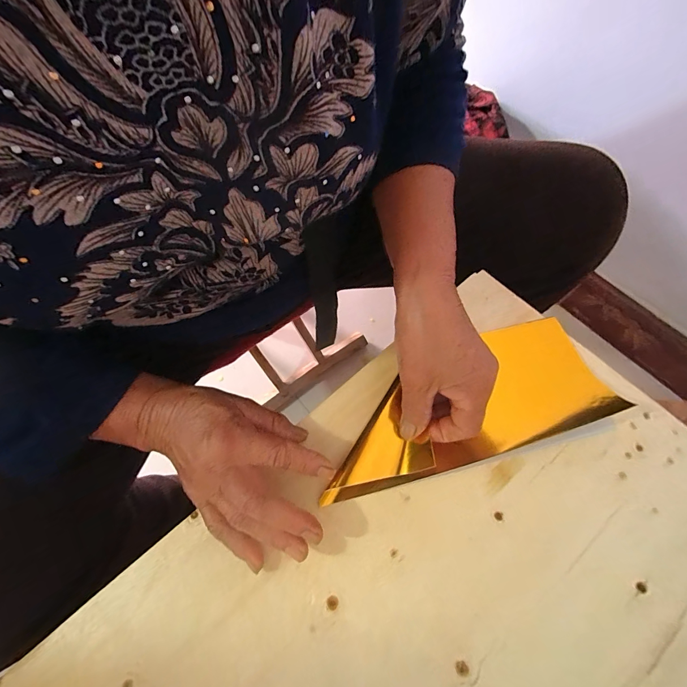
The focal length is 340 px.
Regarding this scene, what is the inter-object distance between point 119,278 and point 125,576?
218 millimetres

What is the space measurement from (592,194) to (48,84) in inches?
16.79

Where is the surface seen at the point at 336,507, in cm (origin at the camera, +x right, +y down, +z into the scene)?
(-0.5, 12.7, 26.3)

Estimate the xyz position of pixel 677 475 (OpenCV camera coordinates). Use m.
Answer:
(0.265, 0.104, 0.269)

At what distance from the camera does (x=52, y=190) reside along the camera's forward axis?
14.8cm

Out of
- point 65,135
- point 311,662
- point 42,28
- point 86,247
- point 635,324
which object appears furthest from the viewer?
point 635,324

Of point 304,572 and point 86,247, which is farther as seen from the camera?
point 304,572

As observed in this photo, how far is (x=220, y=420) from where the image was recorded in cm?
24.6

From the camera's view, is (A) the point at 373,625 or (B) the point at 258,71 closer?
(B) the point at 258,71

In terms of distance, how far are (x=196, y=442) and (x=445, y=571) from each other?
20.2 cm

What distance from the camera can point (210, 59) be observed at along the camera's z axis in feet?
0.47

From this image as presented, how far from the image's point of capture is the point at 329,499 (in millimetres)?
257

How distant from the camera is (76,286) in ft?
0.59

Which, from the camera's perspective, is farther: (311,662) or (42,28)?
(311,662)

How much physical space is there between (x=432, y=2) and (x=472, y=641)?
41.3 cm

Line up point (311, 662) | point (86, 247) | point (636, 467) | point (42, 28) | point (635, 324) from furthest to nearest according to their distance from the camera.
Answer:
point (635, 324), point (636, 467), point (311, 662), point (86, 247), point (42, 28)

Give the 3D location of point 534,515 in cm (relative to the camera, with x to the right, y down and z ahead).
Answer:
(14.7, 13.2, 26.1)

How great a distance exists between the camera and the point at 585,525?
10.13 inches

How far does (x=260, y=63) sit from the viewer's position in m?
0.15

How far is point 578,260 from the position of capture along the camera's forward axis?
36.4cm

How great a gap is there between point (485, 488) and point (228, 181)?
279 mm

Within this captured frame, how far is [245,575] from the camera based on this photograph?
24.8 cm

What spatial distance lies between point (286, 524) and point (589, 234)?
397 mm
